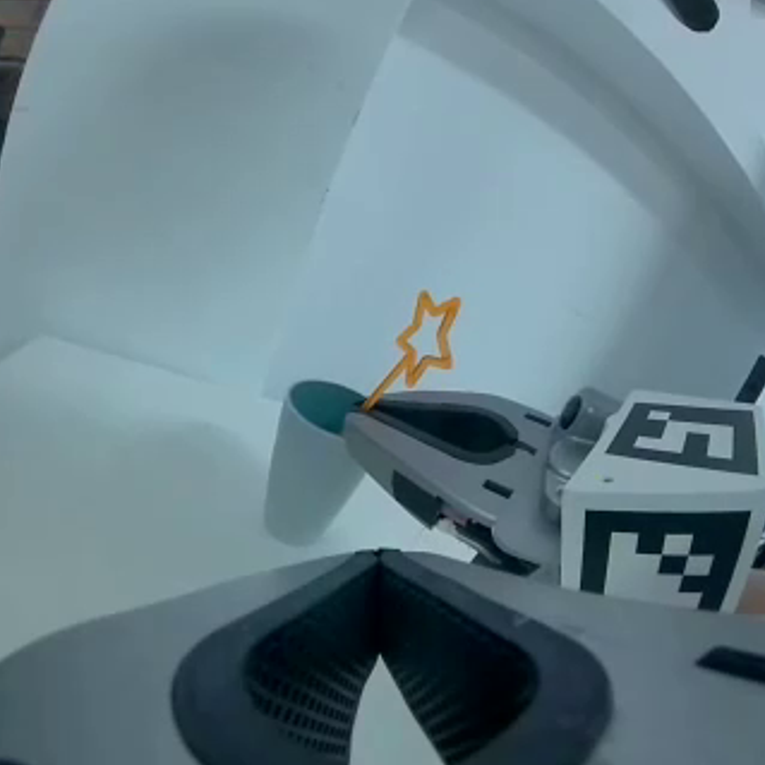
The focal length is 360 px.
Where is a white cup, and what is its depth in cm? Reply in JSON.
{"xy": [310, 466], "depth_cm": 24.0}
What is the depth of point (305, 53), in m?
0.296
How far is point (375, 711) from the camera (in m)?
0.182
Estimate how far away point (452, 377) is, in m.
0.701
